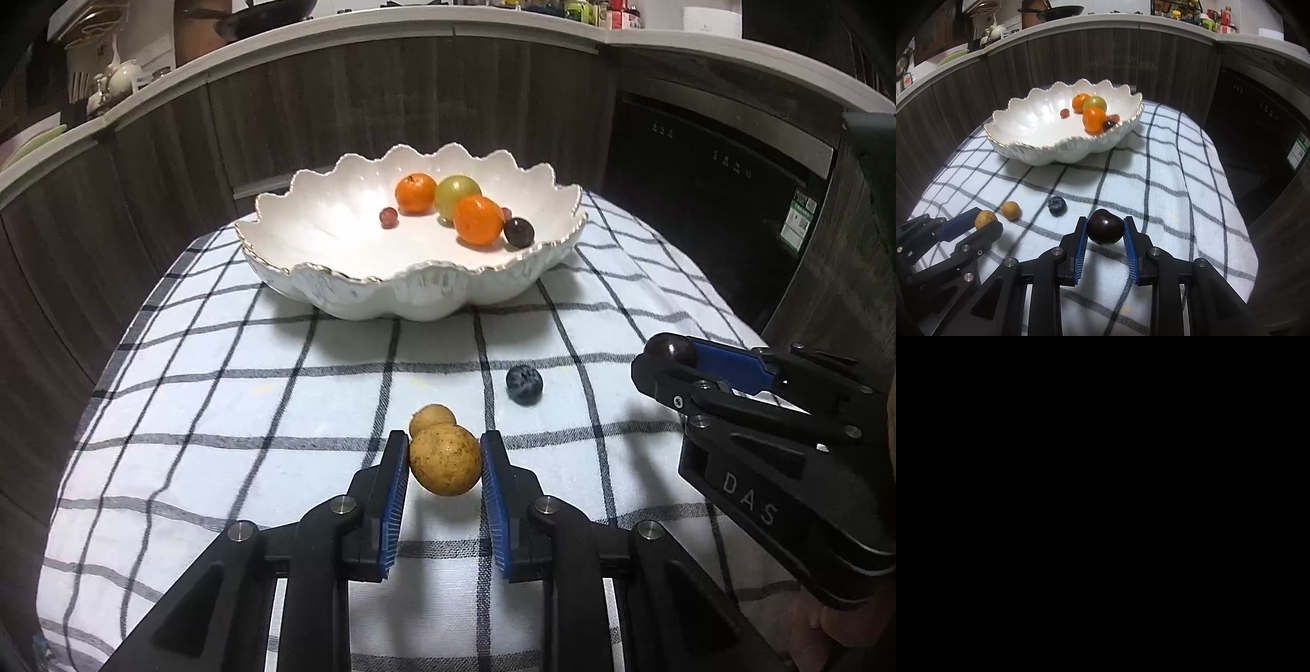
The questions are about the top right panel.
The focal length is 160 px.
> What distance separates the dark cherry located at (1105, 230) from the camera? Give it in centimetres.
10.4
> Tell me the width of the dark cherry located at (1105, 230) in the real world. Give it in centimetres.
2.7
